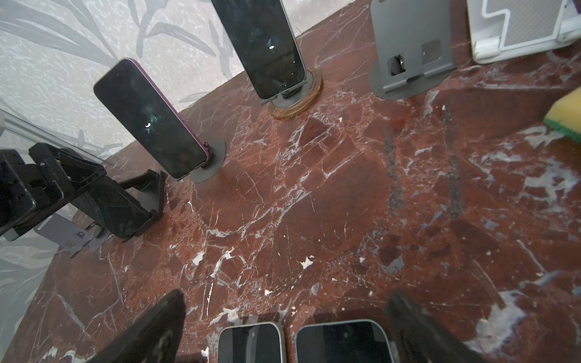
What is the Euclidean distance between the purple-edged phone at x=148, y=119 and the surface at x=283, y=60 in m? A rough figure will do. Leave out the unit. 0.19
What's the z-distance of the purple-edged phone at x=148, y=119 from the camera in m? A rough figure will do. Leave out the unit. 0.28
Is it the surface at x=359, y=26 or the surface at x=354, y=222 that's closer to the camera? surface at x=354, y=222
Depth of the surface at x=283, y=60 from the viewer in m? A rough figure will do. Leave out the unit. 0.25
What depth does the camera see the surface at x=178, y=246 at in m? A rough figure will do. Leave out the unit. 0.31
